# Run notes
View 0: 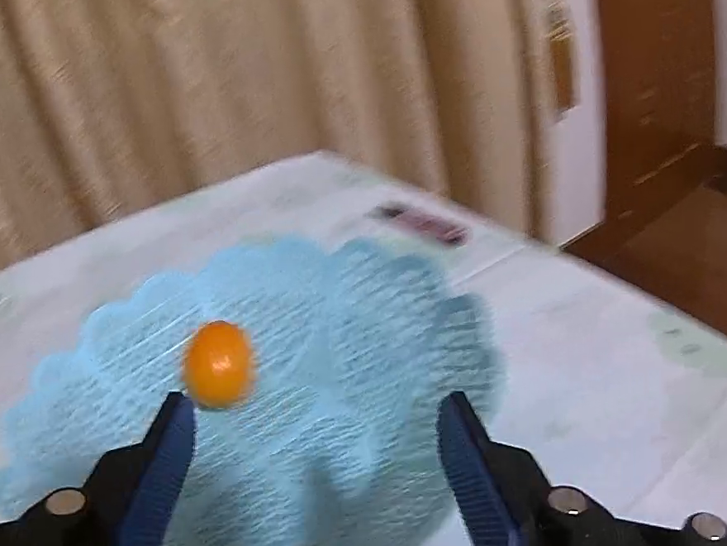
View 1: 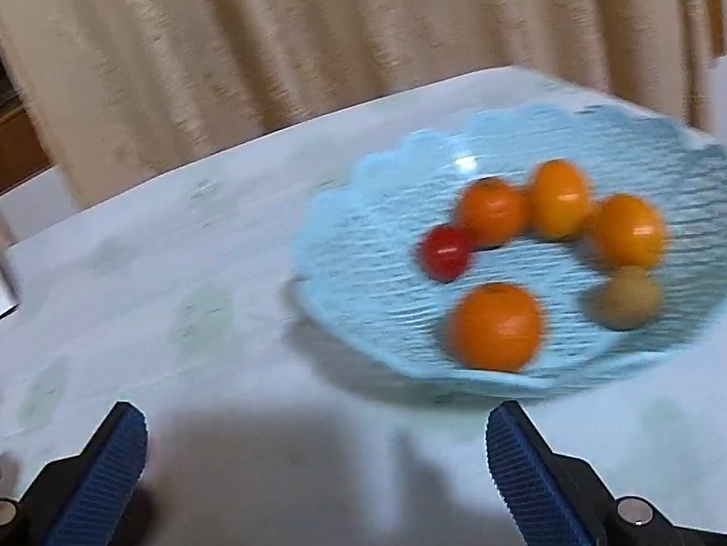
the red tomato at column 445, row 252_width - 0.03 m
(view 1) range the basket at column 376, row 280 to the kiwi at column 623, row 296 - 0.12 m
